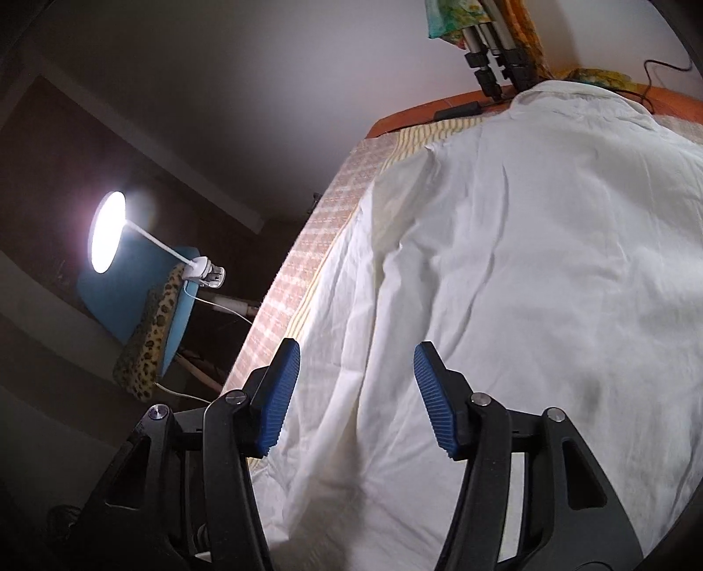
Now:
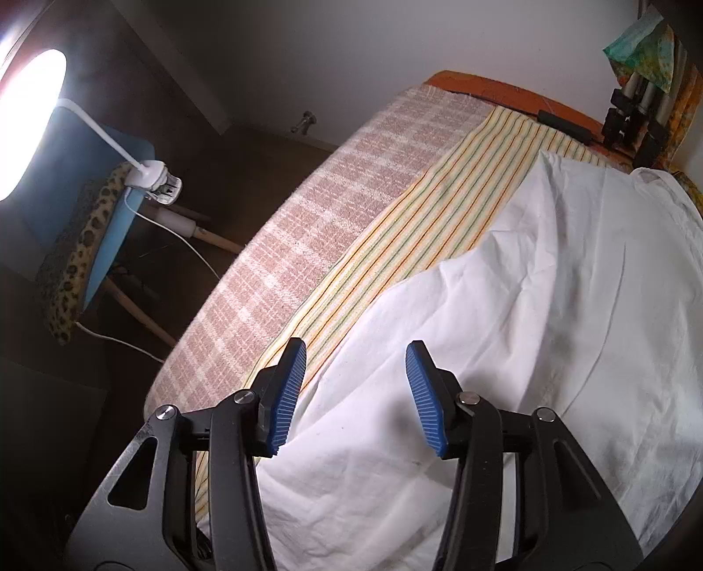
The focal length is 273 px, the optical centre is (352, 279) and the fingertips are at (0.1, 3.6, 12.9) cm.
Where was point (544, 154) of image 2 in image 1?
[427, 147]
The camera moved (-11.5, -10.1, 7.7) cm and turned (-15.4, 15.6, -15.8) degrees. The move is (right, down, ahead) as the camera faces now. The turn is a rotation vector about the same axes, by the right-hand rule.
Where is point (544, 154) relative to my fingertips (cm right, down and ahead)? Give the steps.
Same point in image 1: (427, 147)
Lens distortion: too large to triangulate
Depth by eye ~ 20.5 cm
Right of the camera ~ 19.7 cm
Down from the camera ~ -12.8 cm
Offset = (right, down, depth) - fingertips = (19.7, -12.8, 20.5) - (0.1, 3.6, 12.9) = (19.6, -16.4, 7.6) cm
If I closed now, would that point be between the fingertips? no
